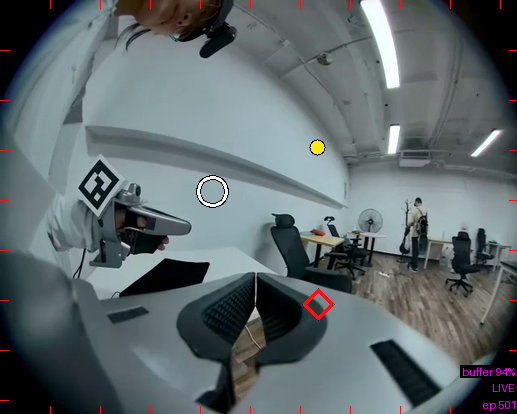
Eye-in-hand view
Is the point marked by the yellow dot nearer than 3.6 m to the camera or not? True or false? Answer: True
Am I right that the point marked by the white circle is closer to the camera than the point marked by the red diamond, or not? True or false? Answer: False
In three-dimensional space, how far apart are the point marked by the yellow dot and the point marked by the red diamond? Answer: ~2.57 m
